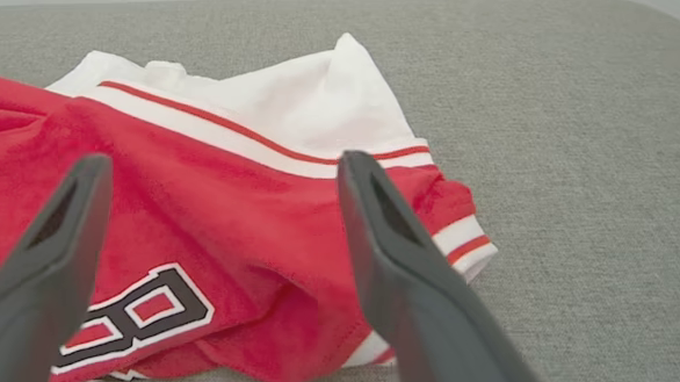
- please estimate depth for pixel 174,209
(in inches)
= 7.9
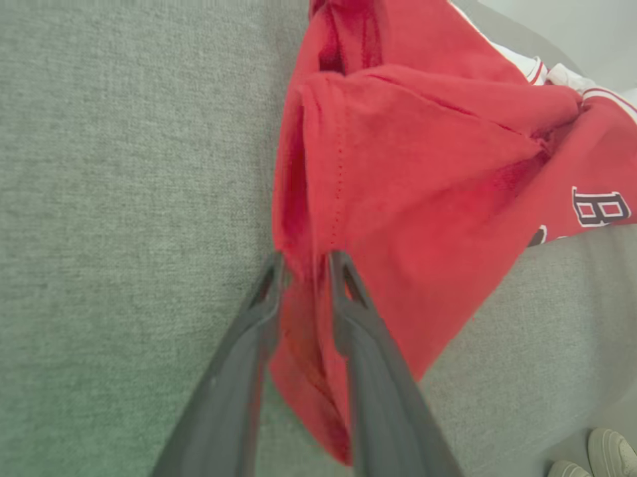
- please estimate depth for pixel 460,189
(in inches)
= 5.8
